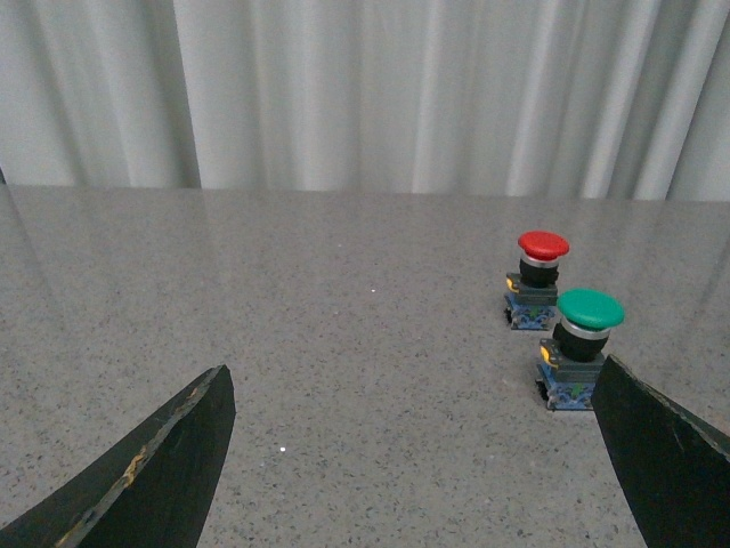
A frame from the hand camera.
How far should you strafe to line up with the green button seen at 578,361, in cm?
Roughly 12.6 cm right for the green button seen at 578,361.

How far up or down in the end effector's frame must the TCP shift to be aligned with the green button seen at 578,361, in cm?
The up/down move of the end effector in its own frame that lines it up with the green button seen at 578,361 is 11.7 cm down.

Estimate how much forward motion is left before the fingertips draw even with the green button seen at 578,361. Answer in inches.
Approx. 5.7 in.

